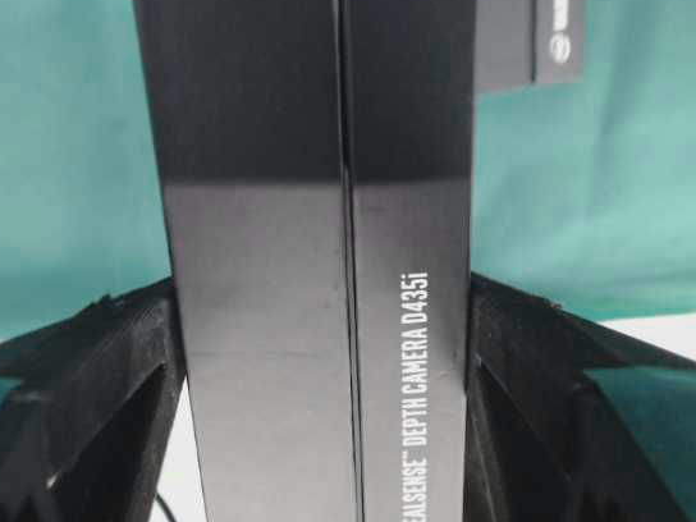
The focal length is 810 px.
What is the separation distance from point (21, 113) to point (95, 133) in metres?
0.04

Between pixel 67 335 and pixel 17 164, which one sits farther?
pixel 17 164

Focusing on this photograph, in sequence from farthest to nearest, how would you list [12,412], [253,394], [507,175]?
[507,175] > [253,394] > [12,412]

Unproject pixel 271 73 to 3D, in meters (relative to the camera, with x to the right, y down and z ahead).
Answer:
(-0.013, -0.032, 0.138)

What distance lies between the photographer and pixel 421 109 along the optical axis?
0.466 feet

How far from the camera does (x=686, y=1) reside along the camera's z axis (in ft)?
1.37

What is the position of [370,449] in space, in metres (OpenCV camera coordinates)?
(0.005, 0.039, 0.169)

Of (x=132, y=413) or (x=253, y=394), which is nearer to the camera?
(x=132, y=413)

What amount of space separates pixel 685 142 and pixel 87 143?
0.33m

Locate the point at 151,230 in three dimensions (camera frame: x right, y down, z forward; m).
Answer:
(-0.110, -0.017, 0.452)

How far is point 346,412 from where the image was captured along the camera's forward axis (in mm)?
165

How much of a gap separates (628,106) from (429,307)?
1.095 feet

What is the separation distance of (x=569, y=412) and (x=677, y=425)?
0.68 inches

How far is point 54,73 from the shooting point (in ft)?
1.31

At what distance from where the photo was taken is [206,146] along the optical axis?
14.3 cm

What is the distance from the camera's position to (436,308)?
15.7cm

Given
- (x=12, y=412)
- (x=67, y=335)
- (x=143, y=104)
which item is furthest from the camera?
(x=143, y=104)

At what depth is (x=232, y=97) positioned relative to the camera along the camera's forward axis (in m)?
0.14

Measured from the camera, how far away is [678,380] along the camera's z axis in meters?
0.10

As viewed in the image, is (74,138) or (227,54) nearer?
(227,54)

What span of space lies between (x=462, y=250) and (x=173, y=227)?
2.11 inches

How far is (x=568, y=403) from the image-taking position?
0.352 feet

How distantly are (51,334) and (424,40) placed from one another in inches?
3.05
